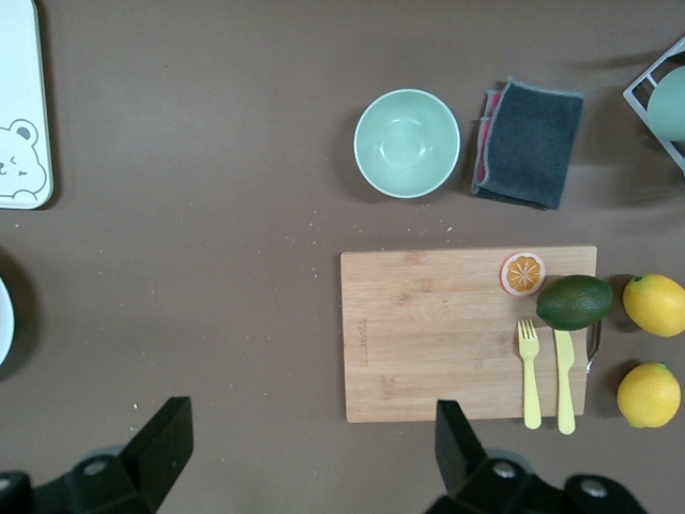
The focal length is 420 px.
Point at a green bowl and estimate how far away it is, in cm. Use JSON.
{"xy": [408, 141], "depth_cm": 50.1}
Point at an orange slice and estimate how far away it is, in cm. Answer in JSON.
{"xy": [521, 275], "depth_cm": 52.7}
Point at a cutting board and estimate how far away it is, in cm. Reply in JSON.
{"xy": [429, 315], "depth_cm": 54.2}
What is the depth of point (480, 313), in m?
0.54
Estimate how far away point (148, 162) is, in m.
0.53
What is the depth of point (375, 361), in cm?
55.5
